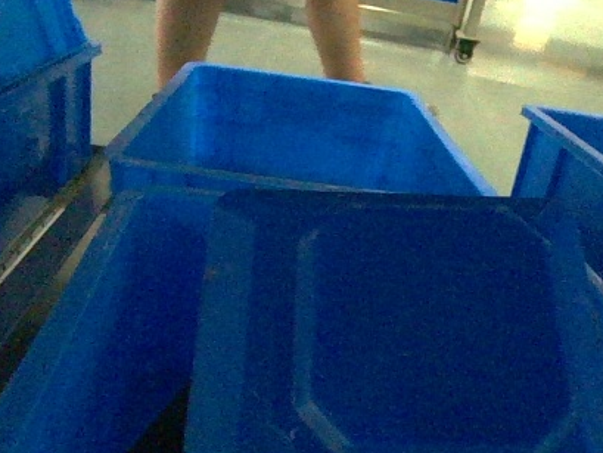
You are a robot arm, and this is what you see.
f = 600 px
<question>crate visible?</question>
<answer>Yes.</answer>
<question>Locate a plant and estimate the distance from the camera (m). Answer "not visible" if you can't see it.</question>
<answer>not visible</answer>
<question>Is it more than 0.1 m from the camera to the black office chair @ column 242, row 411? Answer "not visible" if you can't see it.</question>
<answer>not visible</answer>
